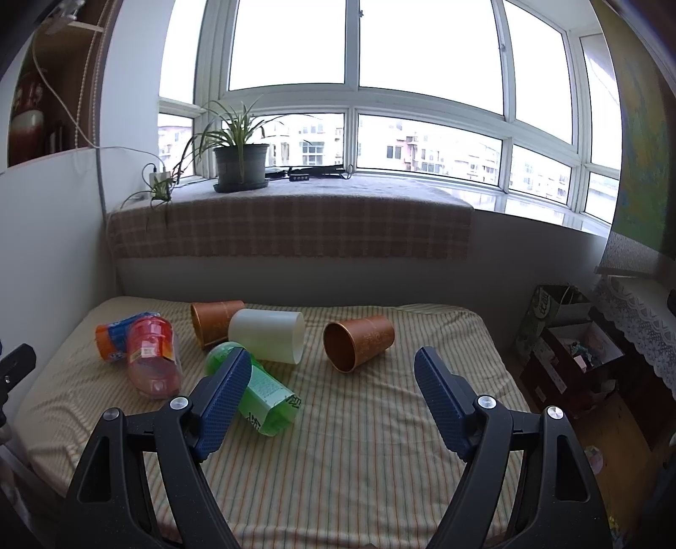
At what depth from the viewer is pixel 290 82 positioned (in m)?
0.97

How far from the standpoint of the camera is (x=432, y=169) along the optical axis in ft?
3.92

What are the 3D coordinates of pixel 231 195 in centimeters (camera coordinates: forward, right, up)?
(51.6, -22.2, 18.7)

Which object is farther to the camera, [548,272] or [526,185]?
[526,185]

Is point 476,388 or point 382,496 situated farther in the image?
point 476,388

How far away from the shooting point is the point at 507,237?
1.742 feet

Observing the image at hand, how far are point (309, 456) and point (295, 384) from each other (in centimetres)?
10.7

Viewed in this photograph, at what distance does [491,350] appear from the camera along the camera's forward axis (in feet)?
1.21

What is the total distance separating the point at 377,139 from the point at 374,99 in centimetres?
21.0

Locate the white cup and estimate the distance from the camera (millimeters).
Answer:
(268, 336), 326 millimeters

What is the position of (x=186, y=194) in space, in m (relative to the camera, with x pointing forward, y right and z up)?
(0.603, -0.401, 0.239)

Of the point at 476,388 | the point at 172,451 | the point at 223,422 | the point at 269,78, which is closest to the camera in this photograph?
the point at 172,451

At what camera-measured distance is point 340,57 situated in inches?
35.80

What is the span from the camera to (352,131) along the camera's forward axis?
3.603ft

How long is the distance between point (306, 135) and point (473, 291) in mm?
1039

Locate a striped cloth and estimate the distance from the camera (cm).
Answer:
(359, 444), 24.6 cm

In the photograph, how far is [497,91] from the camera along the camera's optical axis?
0.95 m

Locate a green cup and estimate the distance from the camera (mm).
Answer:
(262,393), 240 mm

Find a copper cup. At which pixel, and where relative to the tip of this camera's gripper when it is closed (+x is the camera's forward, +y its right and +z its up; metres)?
(213, 323), offset (0.223, -0.176, -0.026)

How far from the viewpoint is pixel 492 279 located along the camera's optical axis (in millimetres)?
585

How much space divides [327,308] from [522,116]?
156.2 centimetres
